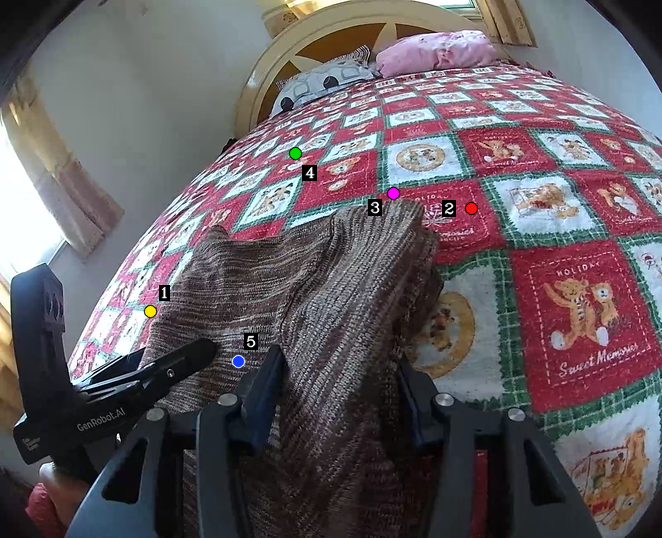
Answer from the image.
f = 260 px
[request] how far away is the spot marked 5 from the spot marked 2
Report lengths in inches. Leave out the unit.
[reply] 7.0
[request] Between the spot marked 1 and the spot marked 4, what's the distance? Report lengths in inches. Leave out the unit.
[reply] 13.7
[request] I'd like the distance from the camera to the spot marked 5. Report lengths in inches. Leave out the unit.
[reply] 4.9
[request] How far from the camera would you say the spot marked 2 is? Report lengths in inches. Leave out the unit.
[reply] 6.1
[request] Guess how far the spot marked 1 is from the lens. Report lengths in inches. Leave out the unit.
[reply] 10.7
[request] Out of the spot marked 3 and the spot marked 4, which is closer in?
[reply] spot marked 3
